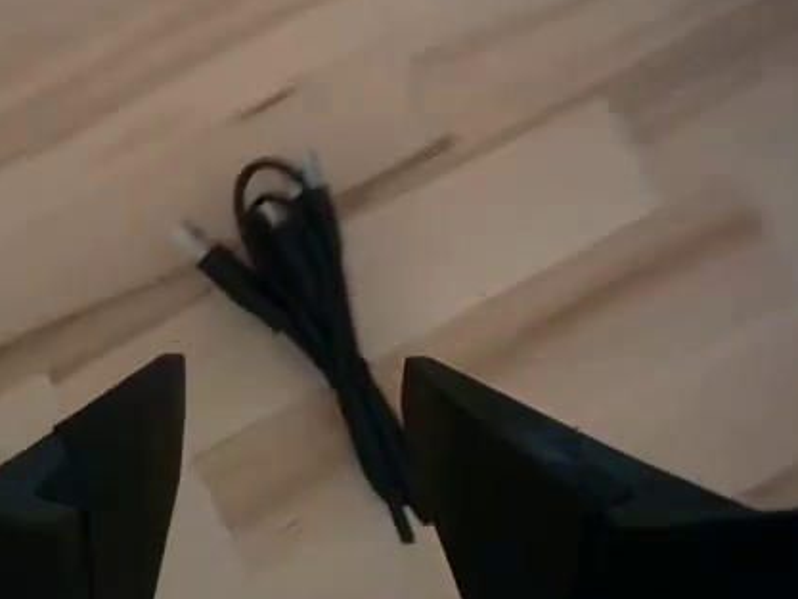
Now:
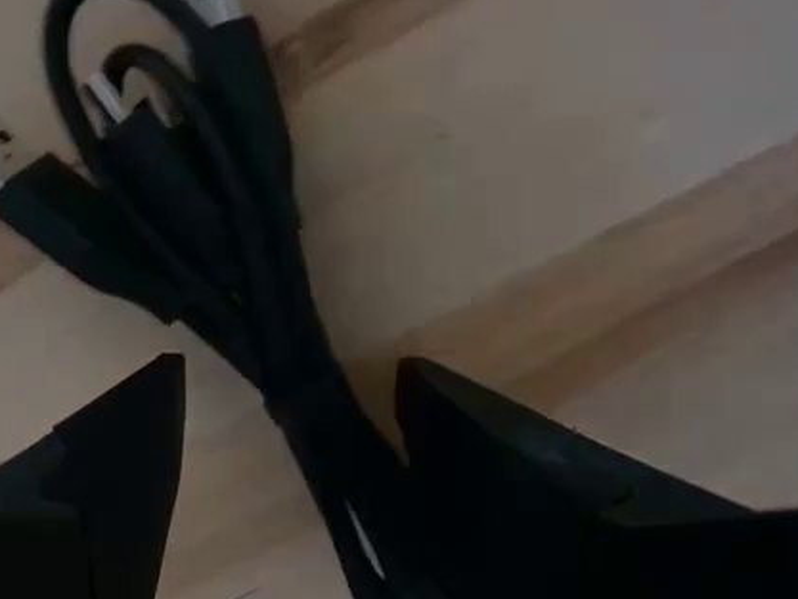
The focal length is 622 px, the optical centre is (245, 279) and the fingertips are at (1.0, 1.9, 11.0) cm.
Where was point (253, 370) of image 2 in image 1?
[326, 362]
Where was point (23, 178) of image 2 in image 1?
[214, 251]
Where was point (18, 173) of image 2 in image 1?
[212, 248]
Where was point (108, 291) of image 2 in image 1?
[250, 310]
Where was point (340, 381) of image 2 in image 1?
[367, 374]
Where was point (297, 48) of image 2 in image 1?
[345, 198]
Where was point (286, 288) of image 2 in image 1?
[343, 312]
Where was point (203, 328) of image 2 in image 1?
[297, 335]
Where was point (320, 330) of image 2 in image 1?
[354, 341]
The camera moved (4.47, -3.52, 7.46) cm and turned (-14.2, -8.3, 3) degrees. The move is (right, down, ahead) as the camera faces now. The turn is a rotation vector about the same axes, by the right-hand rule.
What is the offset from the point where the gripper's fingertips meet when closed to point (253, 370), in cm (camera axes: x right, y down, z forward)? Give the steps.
In image 1: (326, 362)
Lens distortion: small
Without the rotation = (326, 362) rotated by (14.2, 8.3, -3) degrees = (421, 200)
Shift in y = 200 - 370 = -170 px
Pixels from centre = 200 - 279 = -79 px
Depth = (focal length * move down - pixels from centre * move ahead) / shift = (622 * (-3.52) - (-79) * 7.46) / (-170) = (-2189.44 - (-589.34)) / (-170) = -1600.1 / (-170) = 9.4 cm
Right of the camera = (x - centre x) * depth / focal length = (253 - 245) * 9.4 / 622 = 0.1 cm
Down from the camera = (y - centre y) * depth / focal length = (370 - 279) * 9.4 / 622 = 1.4 cm
Offset = (right, down, depth) - fingertips = (0.1, 1.4, 9.4) - (1.0, 1.9, 11.0) = (-0.9, -0.5, -1.6) cm
Would closing now pinch that exact spot? maybe
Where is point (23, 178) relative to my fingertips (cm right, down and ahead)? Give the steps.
In image 1: (214, 251)
Lens distortion: small
Without the rotation = (214, 251) rotated by (14.2, 8.3, -3) degrees = (300, 90)
Shift in x = 300 - 23 = 277 px
Pixels from centre = 300 - 245 = 55 px
Depth = (focal length * move right - pixels from centre * move ahead) / shift = (622 * 4.47 - 55 * 7.46) / 277 = (2780.34 - 410.3) / 277 = 2370.04 / 277 = 8.6 cm
Right of the camera = (x - centre x) * depth / focal length = (23 - 245) * 8.6 / 622 = -3.1 cm
Down from the camera = (y - centre y) * depth / focal length = (178 - 279) * 8.6 / 622 = -1.4 cm
Offset = (right, down, depth) - fingertips = (-3.1, -1.4, 8.6) - (1.0, 1.9, 11.0) = (-4.1, -3.3, -2.4) cm
Would closing now pinch that exact spot? no
